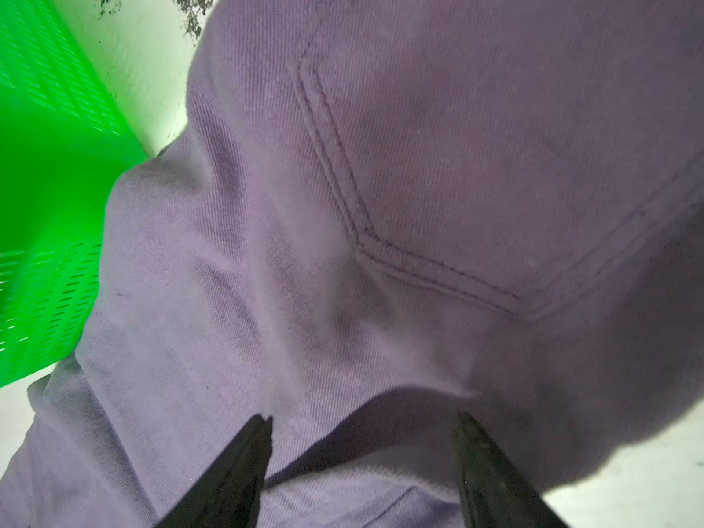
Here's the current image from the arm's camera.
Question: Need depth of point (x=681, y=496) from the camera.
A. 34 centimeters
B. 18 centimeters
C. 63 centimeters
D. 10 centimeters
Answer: D.

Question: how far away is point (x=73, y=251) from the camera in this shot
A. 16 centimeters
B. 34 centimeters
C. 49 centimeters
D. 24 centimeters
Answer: A.

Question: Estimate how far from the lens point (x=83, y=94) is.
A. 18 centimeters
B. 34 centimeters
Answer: A.

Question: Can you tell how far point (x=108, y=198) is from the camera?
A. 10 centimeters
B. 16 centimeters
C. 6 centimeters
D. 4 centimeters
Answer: B.

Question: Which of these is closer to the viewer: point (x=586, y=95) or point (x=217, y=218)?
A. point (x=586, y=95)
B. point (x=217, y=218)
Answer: A.

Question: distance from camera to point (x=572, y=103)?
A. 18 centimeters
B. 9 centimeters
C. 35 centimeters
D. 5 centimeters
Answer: B.

